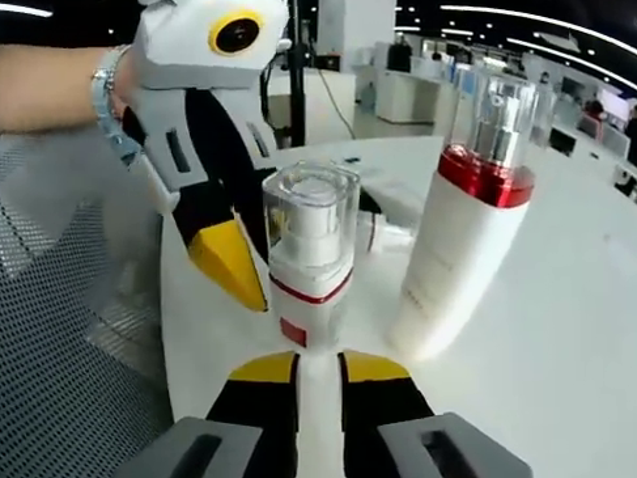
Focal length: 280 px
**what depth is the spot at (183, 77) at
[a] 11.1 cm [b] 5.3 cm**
a

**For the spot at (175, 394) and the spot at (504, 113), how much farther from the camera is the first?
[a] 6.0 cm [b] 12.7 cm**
a

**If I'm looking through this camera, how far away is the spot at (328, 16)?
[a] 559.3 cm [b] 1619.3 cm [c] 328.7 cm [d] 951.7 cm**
c

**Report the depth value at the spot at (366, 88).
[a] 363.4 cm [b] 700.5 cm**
a

